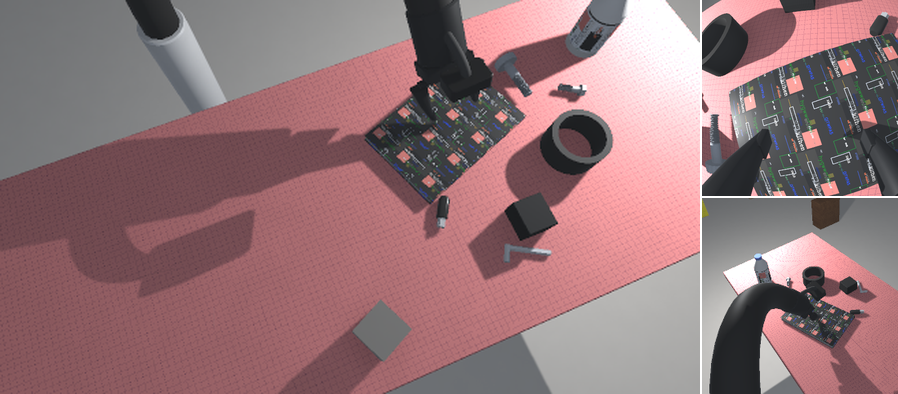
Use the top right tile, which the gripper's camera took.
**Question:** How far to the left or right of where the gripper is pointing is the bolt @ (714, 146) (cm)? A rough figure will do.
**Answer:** left 13 cm

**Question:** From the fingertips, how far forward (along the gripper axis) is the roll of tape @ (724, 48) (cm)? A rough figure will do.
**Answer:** 8 cm

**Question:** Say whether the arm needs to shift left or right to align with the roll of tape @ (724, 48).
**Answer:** left

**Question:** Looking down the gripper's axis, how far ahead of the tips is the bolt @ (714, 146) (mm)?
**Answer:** 15 mm

